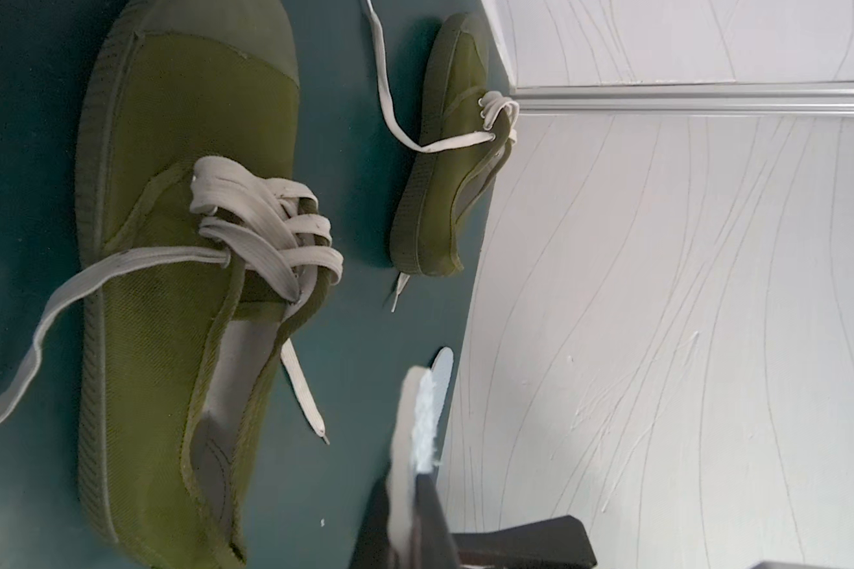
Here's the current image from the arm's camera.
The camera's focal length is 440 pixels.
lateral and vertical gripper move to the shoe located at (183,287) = Left 84 millimetres, up 2 millimetres.
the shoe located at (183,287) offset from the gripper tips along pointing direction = 86 millimetres.
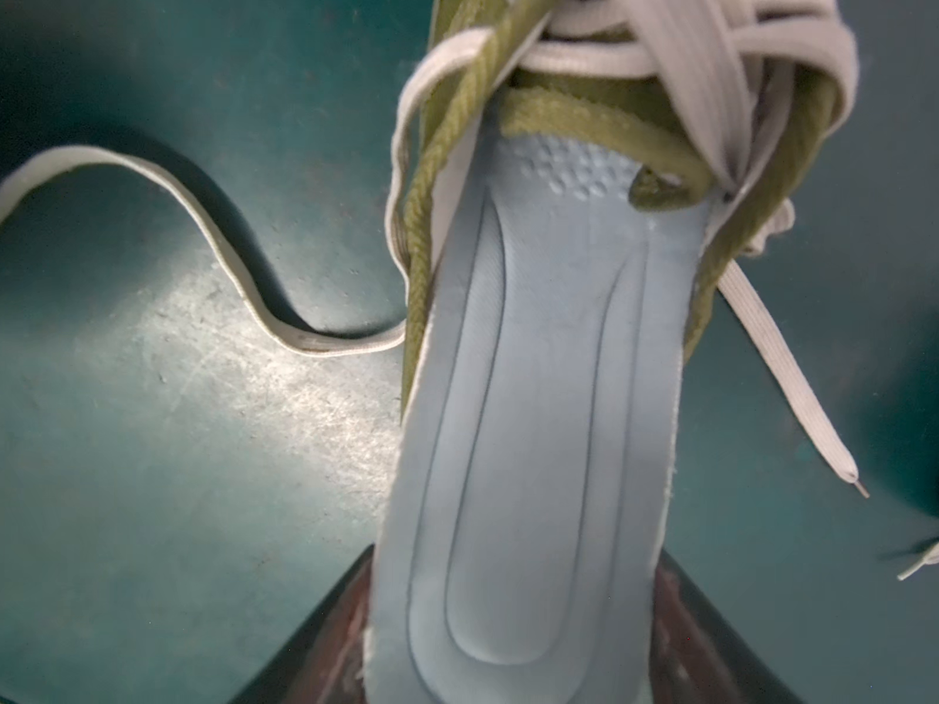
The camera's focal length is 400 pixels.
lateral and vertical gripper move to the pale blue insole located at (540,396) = Right 4 millimetres, up 41 millimetres.
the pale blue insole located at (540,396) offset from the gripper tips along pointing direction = 10 millimetres.
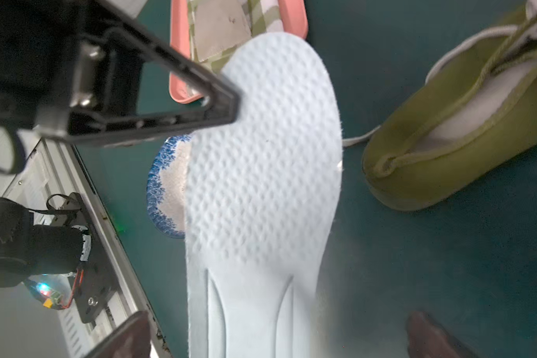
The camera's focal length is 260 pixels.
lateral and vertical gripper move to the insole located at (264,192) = Left 8 millimetres, up 21 millimetres.
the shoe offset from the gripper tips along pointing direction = 127 millimetres.
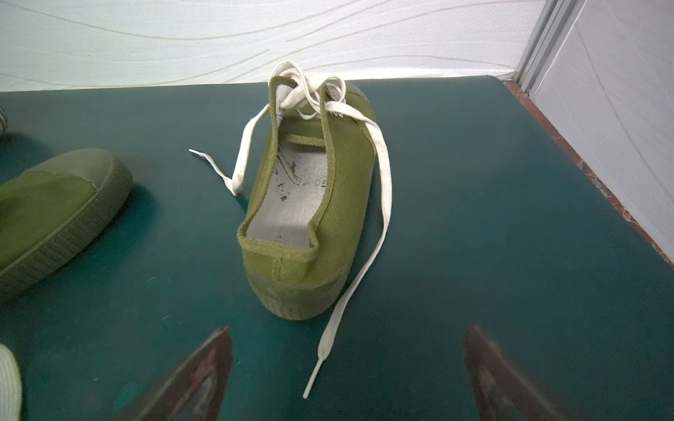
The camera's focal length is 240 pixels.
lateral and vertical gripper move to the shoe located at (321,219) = Left 18 millimetres, up 12 millimetres.
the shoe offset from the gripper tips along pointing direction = 74 millimetres.
